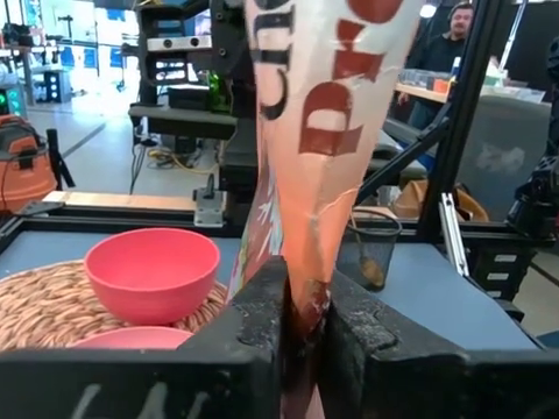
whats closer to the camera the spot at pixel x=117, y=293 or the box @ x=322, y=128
The box @ x=322, y=128
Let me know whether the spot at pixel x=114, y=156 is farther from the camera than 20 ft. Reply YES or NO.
NO
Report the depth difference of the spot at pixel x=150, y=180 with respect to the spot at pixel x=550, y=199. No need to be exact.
Approx. 8 ft
